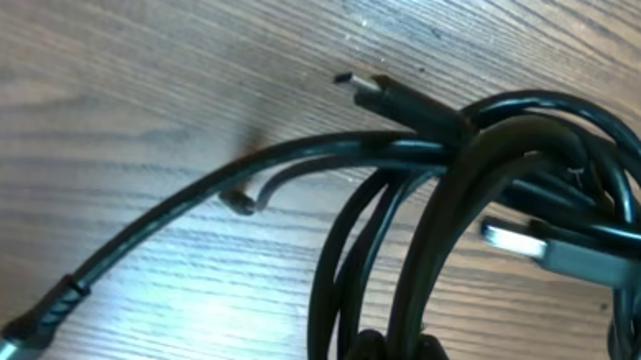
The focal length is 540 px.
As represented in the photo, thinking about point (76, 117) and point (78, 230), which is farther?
point (78, 230)

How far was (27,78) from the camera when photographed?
26.2 cm

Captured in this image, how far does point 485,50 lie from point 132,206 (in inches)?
7.63

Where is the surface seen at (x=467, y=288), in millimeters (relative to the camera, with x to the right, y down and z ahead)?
(87, 64, 307)

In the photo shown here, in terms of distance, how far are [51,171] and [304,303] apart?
0.143 metres

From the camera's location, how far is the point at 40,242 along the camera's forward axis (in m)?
0.290

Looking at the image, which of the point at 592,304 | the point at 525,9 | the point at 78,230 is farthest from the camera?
the point at 592,304

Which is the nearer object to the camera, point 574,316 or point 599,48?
point 599,48

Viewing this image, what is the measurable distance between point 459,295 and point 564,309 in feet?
0.233

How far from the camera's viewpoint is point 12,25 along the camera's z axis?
0.833ft

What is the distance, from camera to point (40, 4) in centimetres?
25.0

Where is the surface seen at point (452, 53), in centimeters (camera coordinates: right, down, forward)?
(6.6, -6.3, 25.9)

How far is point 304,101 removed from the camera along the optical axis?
267 mm

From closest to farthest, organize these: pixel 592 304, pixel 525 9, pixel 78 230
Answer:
pixel 525 9
pixel 78 230
pixel 592 304

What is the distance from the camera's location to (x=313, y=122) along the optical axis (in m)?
0.270

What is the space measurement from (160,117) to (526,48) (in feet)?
0.603

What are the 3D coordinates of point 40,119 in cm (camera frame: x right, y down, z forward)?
(-12.8, -2.8, 26.8)

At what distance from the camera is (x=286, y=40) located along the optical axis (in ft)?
0.841

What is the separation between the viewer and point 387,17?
253mm

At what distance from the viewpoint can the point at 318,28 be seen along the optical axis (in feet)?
0.835

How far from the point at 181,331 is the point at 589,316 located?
0.244m

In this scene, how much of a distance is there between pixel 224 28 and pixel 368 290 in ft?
0.526
